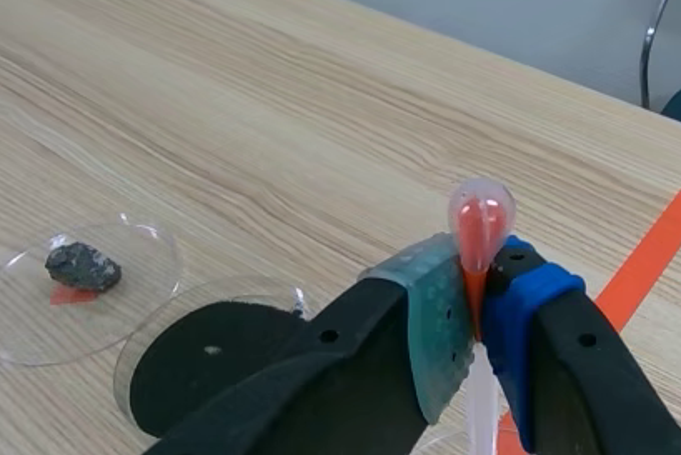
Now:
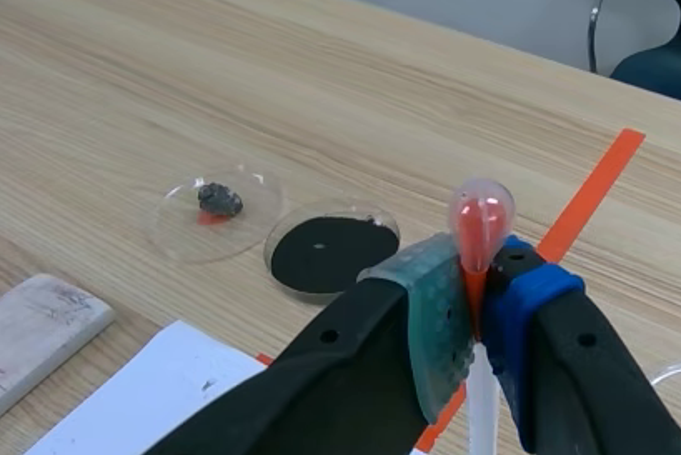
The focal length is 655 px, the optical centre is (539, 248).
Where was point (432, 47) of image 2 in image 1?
[432, 64]
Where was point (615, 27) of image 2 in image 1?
[672, 51]
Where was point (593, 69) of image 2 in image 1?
[644, 102]
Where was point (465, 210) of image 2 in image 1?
moved
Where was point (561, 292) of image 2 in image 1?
on the gripper
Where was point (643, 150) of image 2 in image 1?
out of view
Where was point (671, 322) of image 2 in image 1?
out of view
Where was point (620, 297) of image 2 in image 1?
out of view
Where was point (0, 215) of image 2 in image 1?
out of view
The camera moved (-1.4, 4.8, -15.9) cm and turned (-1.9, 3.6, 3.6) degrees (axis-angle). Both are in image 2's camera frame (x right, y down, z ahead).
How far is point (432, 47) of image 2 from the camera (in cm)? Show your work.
In image 1: (432, 64)
Lens distortion: small
Corrected for the turn = (432, 64) rotated by (1.9, -3.6, -3.6) degrees = (376, 46)
Disparity in x = 376 - 432 = -56 px
Pixels from centre = 376 - 539 = -163 px
Depth = (focal length · move right - pixels from centre · move ahead) / disparity = (655 · (-1.4) - (-163) · (-15.9)) / (-56) = (-917 - 2591.7) / (-56) = -3508.7 / (-56) = 62.7 cm
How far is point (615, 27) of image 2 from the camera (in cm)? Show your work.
In image 1: (672, 51)
Lens distortion: small
Corrected for the turn = (672, 51) rotated by (1.9, -3.6, -3.6) degrees = (618, 22)
Disparity in y = 22 - 27 = -5 px, too small to triangulate
Depth ≈ 123.0 cm
